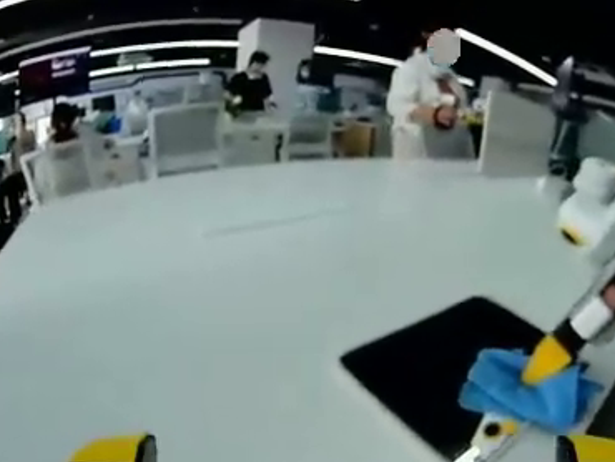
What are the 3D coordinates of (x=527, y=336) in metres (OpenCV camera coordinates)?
(0.250, 0.114, 0.331)

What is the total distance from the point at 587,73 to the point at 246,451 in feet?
21.361

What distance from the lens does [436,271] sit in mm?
494

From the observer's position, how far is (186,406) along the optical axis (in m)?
0.257

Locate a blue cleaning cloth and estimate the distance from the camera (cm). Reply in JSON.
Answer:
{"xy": [539, 389], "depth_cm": 22.5}

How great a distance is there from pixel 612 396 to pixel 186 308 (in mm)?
497

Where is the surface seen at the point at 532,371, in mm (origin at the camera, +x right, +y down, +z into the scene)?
(191, 115, 237)

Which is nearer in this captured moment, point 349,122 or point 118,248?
point 118,248

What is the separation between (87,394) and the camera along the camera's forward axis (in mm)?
256

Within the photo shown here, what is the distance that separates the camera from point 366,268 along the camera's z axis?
50.0cm

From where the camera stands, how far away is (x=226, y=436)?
0.230m

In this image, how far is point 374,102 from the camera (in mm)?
5294

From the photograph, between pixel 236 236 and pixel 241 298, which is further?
pixel 236 236

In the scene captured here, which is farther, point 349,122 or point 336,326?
point 349,122

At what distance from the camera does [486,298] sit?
16.31 inches

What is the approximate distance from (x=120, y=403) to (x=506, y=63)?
6.357 metres

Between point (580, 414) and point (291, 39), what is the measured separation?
5534mm

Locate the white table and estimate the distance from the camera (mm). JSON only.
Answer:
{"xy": [211, 326], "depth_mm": 366}

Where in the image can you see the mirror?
(426, 363)

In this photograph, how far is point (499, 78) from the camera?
4.877 metres
